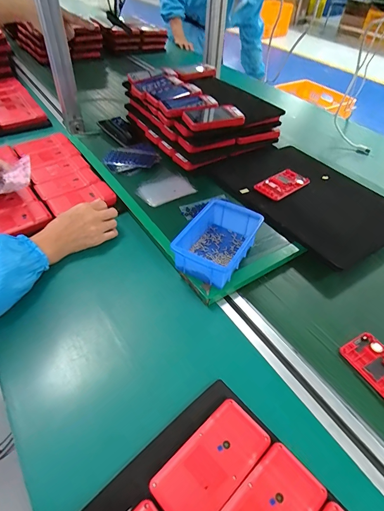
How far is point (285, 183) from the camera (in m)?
0.65
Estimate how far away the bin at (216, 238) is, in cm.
50.8
